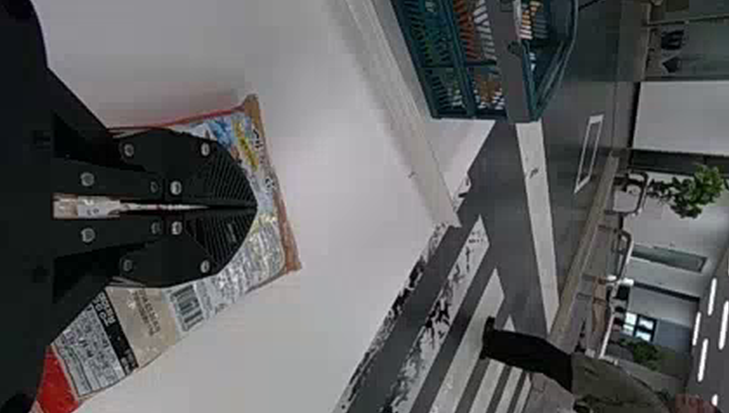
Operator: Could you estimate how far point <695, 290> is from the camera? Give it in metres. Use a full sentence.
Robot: Seen from the camera, point <695, 290> lies at a depth of 10.32 m.
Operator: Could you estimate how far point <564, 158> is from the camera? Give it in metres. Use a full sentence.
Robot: Seen from the camera, point <564, 158> lies at a depth of 4.57 m.
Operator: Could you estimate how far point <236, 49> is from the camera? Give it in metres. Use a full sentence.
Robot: Seen from the camera, point <236, 49> lies at a depth of 0.34 m.
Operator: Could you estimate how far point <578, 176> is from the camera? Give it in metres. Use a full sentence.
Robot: Seen from the camera, point <578, 176> lies at a depth of 5.38 m.
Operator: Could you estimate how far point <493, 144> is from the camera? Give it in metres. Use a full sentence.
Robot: Seen from the camera, point <493, 144> lies at a depth of 2.75 m.
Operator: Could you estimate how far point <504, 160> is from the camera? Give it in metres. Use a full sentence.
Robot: Seen from the camera, point <504, 160> lies at a depth of 2.97 m.
